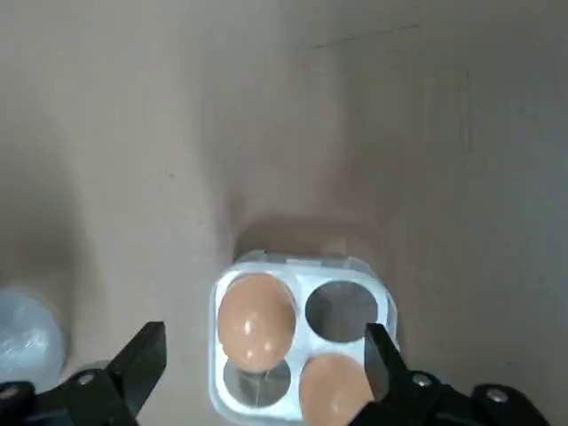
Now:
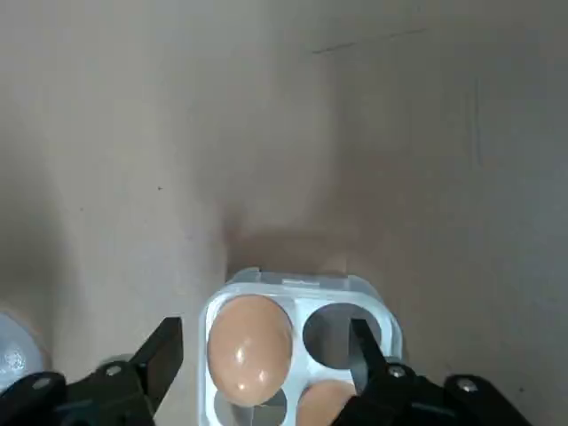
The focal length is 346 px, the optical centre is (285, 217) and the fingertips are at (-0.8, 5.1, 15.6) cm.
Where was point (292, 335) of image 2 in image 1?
[295, 310]
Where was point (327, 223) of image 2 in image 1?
[328, 207]
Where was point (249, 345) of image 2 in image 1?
[256, 319]
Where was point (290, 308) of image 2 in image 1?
[293, 285]
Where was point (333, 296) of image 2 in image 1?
[333, 275]
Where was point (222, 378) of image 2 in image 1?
[231, 348]
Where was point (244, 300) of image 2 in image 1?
[250, 278]
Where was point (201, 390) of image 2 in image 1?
[211, 361]
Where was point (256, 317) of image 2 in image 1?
[261, 293]
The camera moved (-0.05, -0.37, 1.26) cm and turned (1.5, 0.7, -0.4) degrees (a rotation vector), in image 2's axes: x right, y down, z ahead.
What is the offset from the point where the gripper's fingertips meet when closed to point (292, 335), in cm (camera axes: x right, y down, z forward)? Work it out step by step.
Match in image 1: (295, 310)
Lens distortion: small
Without the rotation = (295, 310) rotated by (-1.5, -0.7, 0.4) degrees = (290, 320)
Parallax in y = 320 − 335 = -15 px
Pixels from centre = 320 − 217 = 103 px
Depth = (focal length × move down − pixels from centre × move ahead) / parallax = (346 × (-0.37) − 103 × 1.26) / (-15) = (-128.02 − 129.78) / (-15) = -257.8 / (-15) = 17.2 cm
Right of the camera = (x − centre x) × depth / focal length = (292 − 285) × 17.2 / 346 = 0.3 cm
Down from the camera = (y − centre y) × depth / focal length = (335 − 217) × 17.2 / 346 = 5.9 cm
From the fingertips = (right, down, depth) − fingertips = (0.3, 5.9, 17.2) − (-0.8, 5.1, 15.6) = (1.1, 0.8, 1.6) cm
Between the fingers? no
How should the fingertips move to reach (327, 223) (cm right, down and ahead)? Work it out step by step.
Match in image 1: (328, 207)
Lens distortion: small
Without the rotation = (328, 207) rotated by (-1.5, -0.7, 0.4) degrees = (324, 216)
Parallax in y = 216 − 223 = -7 px, too small to triangulate
Depth ≈ 19.7 cm
Right of the camera = (x − centre x) × depth / focal length = (327 − 285) × 19.7 / 346 = 2.4 cm
Down from the camera = (y − centre y) × depth / focal length = (223 − 217) × 19.7 / 346 = 0.3 cm
From the fingertips = (right, down, depth) − fingertips = (2.4, 0.3, 19.7) − (-0.8, 5.1, 15.6) = (3.2, -4.8, 4.1) cm
Between the fingers? no
